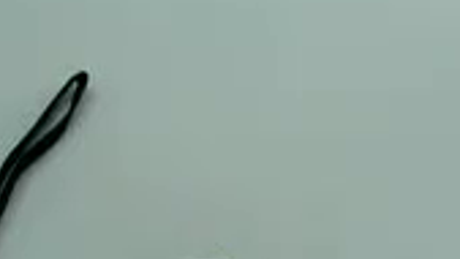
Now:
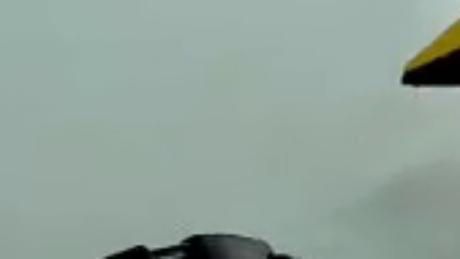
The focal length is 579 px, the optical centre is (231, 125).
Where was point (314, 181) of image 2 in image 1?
out of view
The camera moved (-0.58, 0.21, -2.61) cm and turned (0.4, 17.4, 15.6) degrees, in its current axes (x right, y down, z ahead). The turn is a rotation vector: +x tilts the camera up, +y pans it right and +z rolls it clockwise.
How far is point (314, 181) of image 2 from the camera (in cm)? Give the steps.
Same point in image 1: out of view, so can't triangulate
Depth ≈ 23.8 cm
